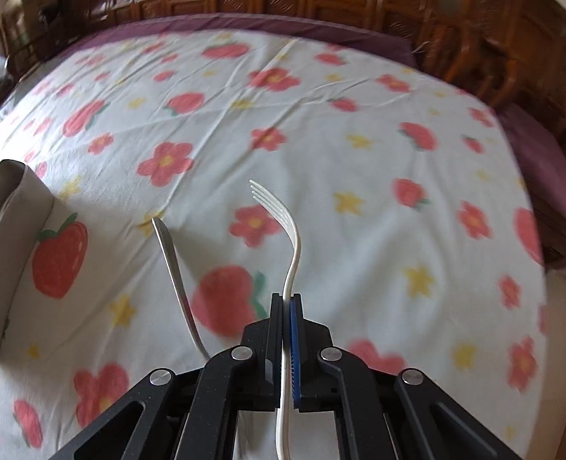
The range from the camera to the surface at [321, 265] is 18.1 cm.
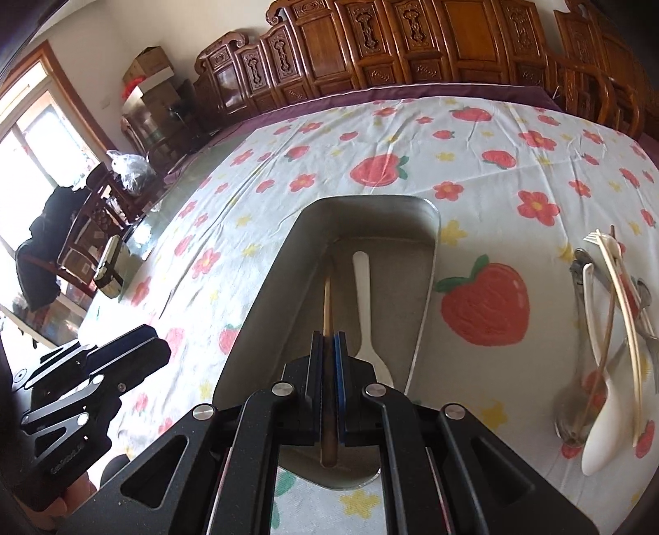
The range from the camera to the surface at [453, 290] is 19.1 cm.
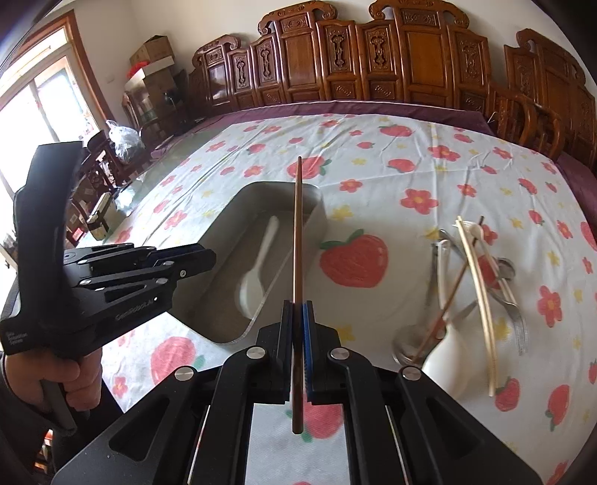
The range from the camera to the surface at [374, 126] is 47.7 cm.
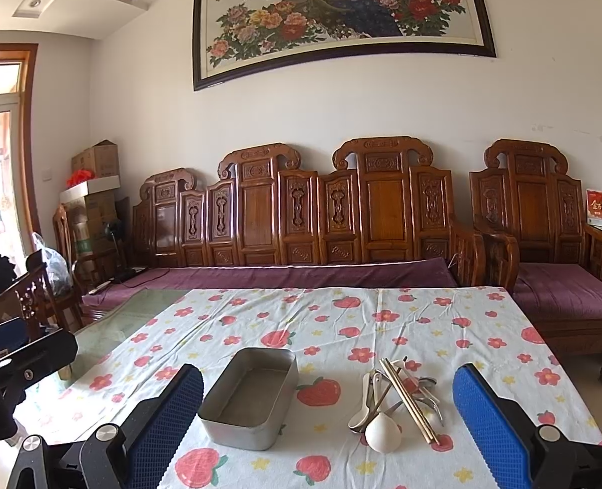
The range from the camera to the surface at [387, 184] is 152.2 cm.
